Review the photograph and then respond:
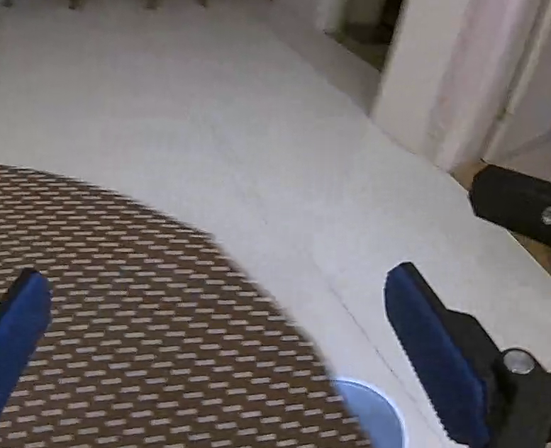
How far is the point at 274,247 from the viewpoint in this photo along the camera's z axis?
131.7cm

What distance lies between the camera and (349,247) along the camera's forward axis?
54.04 inches

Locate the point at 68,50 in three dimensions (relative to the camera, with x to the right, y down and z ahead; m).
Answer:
(-1.064, -0.878, 1.947)

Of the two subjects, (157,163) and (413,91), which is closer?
(157,163)

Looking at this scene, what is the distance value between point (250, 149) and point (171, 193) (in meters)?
0.39

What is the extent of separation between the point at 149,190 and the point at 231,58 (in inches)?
43.03

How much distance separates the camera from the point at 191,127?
1.67m

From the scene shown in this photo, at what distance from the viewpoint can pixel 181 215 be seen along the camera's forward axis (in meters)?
1.33

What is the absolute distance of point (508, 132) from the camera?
1832 mm

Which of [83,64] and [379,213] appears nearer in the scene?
[379,213]

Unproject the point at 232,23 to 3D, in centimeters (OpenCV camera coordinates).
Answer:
(-25.1, -124.2, 251.5)

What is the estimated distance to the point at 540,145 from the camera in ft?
7.13

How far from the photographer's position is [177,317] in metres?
0.28

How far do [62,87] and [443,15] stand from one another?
1.64 metres

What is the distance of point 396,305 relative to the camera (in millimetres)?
113

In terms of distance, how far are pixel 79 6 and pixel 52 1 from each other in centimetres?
25.9

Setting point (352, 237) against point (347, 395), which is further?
point (352, 237)
